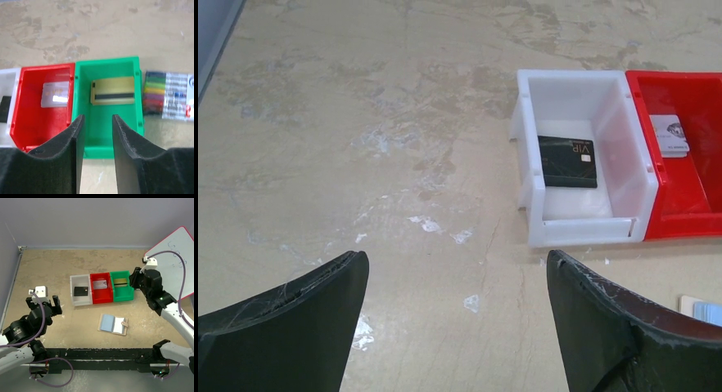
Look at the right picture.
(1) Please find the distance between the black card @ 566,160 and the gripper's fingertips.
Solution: 0.299m
